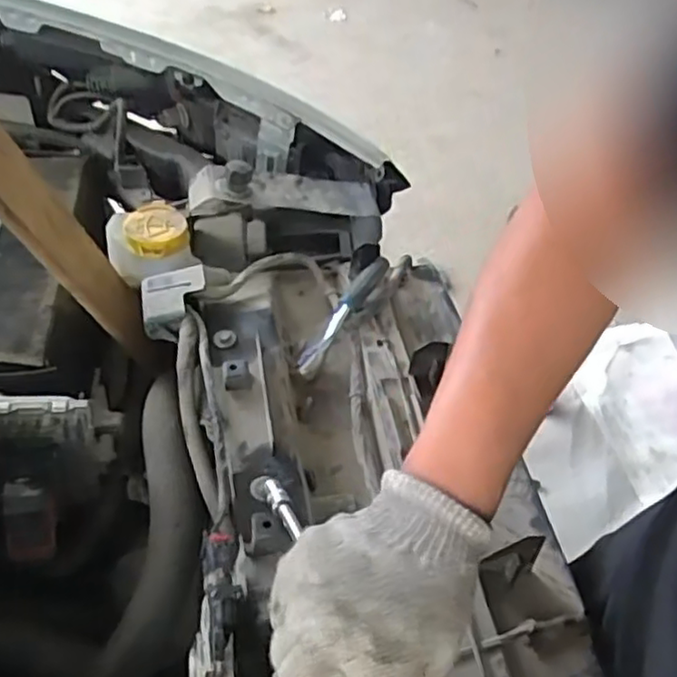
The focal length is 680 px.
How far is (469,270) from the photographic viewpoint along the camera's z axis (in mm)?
2205

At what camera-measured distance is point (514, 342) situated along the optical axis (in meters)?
0.38

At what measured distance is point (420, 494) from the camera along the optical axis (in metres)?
0.35

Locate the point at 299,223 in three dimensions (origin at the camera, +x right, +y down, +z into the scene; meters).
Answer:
(-0.046, -0.134, 0.786)

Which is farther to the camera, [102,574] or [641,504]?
[641,504]

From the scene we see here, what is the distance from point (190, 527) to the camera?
0.56 m

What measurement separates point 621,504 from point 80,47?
132.0 centimetres

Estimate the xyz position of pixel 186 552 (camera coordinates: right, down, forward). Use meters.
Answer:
(-0.122, 0.171, 0.552)

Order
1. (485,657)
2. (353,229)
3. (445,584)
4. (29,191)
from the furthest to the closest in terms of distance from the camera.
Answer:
(353,229), (29,191), (485,657), (445,584)

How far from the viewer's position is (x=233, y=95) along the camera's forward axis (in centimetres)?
74.4

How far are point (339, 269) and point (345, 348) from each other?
0.09 m

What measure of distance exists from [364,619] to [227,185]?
0.48 metres

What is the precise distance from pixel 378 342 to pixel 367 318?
0.093ft

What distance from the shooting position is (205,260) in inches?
27.09

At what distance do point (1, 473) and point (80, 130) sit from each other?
0.44m

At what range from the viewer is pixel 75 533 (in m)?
0.64

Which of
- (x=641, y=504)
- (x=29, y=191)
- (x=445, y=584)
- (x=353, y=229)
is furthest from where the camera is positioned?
(x=641, y=504)

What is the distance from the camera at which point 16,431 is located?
55.2cm

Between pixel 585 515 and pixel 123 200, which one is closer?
pixel 123 200

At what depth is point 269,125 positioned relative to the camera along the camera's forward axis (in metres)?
0.75

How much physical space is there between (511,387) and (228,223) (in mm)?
468

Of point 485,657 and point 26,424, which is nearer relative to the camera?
point 485,657

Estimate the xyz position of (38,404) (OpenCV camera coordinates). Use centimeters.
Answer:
(-23.8, 5.2, 54.5)
